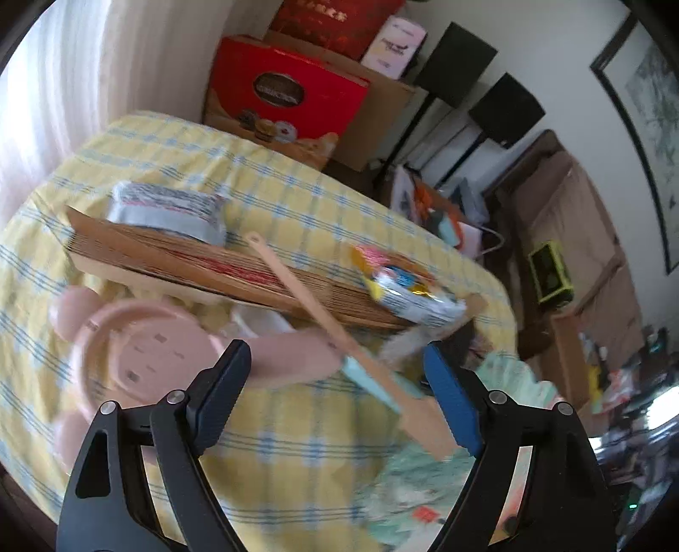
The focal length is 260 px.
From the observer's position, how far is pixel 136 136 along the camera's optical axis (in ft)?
0.635

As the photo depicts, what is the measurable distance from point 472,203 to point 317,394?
2.874 ft

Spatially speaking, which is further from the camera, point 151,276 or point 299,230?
point 299,230

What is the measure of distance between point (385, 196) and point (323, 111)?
25.0cm

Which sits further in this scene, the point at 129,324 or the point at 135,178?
the point at 135,178

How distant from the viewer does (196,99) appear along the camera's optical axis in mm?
342

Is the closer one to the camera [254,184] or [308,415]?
[308,415]

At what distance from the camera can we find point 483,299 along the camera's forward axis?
11.65 inches

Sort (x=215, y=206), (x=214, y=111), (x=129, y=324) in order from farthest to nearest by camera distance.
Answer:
(x=214, y=111) → (x=215, y=206) → (x=129, y=324)

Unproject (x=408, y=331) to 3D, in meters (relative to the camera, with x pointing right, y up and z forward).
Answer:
(0.054, -0.044, 0.190)

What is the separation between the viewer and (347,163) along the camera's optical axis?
63.8 cm

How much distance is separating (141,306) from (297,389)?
0.105 meters

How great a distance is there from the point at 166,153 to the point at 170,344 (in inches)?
7.96

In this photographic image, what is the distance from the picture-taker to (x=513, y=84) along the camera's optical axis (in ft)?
1.624

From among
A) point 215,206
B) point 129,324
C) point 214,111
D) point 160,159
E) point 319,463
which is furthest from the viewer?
point 214,111

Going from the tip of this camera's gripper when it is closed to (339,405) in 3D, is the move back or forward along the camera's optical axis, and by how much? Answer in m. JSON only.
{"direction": "forward", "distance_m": 0.027}

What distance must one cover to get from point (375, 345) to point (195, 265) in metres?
0.140

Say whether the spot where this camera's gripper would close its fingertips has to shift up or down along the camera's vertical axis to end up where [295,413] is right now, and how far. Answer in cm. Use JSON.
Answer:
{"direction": "down", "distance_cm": 5.1}

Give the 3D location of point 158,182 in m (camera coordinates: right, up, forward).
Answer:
(-0.157, 0.079, 0.180)

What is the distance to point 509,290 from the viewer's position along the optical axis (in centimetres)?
54.3

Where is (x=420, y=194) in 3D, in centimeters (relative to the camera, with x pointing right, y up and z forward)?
(21.7, 20.6, 63.8)

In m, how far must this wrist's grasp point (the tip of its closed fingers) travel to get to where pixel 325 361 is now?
0.023

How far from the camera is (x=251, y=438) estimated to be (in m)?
0.123

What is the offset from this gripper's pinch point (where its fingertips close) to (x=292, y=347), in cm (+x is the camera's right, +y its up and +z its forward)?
(-2.4, -0.6, 0.7)

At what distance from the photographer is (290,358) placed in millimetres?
134

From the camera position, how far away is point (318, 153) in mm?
537

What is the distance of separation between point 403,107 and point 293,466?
639mm
